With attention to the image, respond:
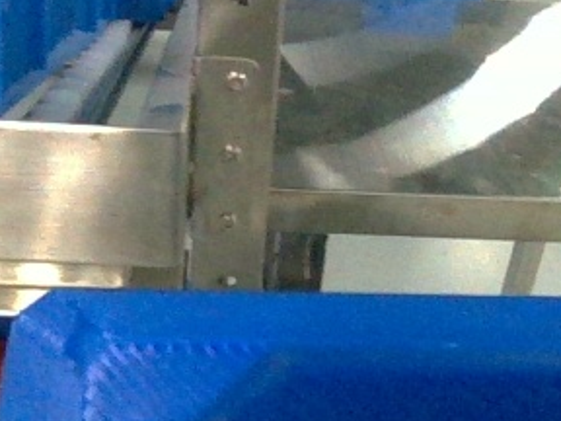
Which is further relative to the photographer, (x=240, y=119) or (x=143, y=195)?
(x=240, y=119)

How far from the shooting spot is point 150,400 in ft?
0.236

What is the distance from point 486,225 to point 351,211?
10.7 cm

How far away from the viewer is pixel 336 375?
6.6cm

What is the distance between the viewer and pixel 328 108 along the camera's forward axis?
0.747 m

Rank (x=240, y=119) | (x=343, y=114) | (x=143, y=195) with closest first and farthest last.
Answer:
(x=143, y=195) → (x=240, y=119) → (x=343, y=114)

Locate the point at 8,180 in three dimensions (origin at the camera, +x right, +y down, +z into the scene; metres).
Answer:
(-0.123, -0.013, 0.349)

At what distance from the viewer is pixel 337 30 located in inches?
38.22

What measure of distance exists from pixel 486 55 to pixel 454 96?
0.155 m

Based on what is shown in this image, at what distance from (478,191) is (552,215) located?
60 millimetres

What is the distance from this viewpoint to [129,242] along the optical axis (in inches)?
14.72

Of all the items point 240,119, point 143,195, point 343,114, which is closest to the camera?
point 143,195

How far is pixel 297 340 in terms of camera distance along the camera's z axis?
7.4 centimetres

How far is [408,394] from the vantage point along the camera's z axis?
0.217 ft

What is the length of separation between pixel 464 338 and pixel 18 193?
31.2cm

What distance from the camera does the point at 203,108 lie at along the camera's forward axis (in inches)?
18.68

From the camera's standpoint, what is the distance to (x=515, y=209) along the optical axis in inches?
24.36

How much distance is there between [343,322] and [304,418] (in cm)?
1.4

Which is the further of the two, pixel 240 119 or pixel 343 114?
pixel 343 114

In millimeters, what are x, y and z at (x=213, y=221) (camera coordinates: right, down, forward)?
(-45, 8, 516)

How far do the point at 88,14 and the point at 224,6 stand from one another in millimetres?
220

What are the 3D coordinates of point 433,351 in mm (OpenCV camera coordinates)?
(13, 12, 69)
